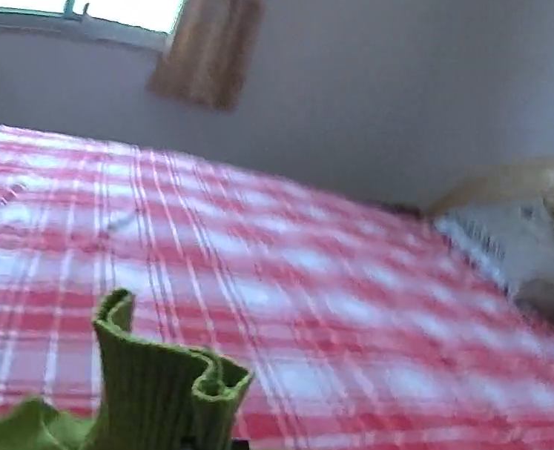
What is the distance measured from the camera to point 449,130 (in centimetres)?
202.1

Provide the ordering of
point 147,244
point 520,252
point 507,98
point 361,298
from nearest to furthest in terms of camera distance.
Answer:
point 147,244 → point 361,298 → point 520,252 → point 507,98

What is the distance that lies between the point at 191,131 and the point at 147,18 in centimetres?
58.0

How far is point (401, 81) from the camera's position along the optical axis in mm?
2159

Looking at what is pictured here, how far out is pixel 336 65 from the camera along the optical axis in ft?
6.708

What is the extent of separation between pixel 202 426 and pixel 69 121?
1.987 metres

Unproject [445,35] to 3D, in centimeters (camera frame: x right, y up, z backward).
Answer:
(88.9, 103.1, -213.2)

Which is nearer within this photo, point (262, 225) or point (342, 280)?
point (342, 280)

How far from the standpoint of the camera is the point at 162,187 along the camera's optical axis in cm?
88.9

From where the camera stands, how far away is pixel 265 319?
0.515 metres

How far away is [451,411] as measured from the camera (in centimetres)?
46.4

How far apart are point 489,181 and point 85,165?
4.781 ft

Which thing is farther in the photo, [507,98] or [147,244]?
[507,98]

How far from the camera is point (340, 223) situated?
43.23 inches

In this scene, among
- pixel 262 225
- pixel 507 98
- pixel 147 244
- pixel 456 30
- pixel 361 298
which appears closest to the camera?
pixel 147 244

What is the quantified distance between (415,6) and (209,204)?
179.7 cm

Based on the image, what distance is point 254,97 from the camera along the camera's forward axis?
1.993 m

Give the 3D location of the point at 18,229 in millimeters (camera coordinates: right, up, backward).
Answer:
(-330, 9, -521)

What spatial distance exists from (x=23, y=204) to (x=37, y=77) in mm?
1417

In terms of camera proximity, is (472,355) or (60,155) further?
(60,155)

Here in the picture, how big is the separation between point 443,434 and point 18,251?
20.40 inches

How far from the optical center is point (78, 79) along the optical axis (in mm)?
1765

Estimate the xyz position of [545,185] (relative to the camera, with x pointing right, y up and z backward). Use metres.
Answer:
(0.952, 0.195, -1.415)
